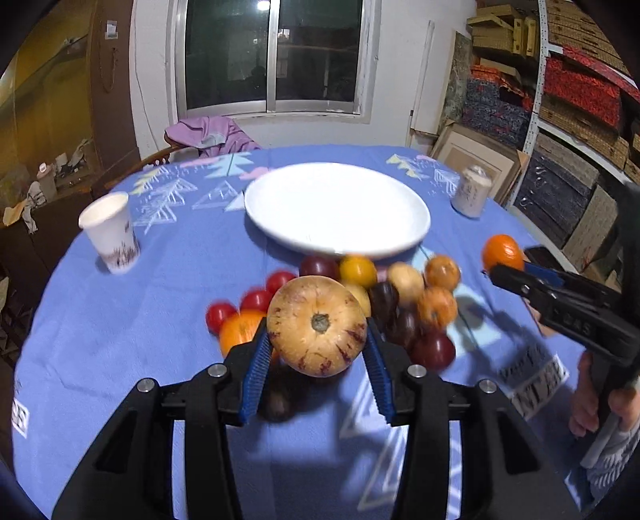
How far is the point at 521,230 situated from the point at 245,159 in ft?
2.033

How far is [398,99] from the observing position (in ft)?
3.967

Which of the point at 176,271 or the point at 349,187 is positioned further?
the point at 349,187

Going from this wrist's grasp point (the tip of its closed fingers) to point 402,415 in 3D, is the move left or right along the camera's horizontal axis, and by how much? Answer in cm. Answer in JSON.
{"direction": "right", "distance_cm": 2.6}

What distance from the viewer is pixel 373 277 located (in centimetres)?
22.6

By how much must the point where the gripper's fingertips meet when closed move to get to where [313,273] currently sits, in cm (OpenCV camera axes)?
(-0.2, -2.6, 8.8)

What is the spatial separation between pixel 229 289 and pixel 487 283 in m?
0.309

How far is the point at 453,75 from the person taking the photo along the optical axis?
1057mm

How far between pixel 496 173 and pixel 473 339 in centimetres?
121.5

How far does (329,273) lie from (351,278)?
2.1cm

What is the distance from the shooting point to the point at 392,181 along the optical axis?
15.28 inches

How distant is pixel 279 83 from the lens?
113.7 centimetres

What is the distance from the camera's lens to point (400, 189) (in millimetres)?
377

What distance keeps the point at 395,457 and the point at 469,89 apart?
1.887 m

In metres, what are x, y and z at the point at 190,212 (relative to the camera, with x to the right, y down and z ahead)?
(-0.199, -0.081, 0.347)

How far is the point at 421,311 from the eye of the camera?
0.202 metres

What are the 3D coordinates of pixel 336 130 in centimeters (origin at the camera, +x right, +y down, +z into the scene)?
(12.1, -78.8, 130.6)

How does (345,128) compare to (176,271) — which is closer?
(176,271)

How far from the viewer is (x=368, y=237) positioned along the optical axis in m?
0.308

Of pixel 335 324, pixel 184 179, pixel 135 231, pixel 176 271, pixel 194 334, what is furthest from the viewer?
pixel 184 179

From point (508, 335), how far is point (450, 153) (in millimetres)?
1445

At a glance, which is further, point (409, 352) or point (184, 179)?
point (184, 179)

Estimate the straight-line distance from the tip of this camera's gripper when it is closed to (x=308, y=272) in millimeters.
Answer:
93

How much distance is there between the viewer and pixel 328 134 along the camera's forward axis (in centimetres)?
131.2

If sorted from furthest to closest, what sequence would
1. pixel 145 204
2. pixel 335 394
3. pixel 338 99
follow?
1. pixel 338 99
2. pixel 145 204
3. pixel 335 394

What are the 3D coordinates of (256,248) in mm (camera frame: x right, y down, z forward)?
(-71, -18, 289)

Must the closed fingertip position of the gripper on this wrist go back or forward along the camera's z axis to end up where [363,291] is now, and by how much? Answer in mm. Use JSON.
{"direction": "forward", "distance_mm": 70}
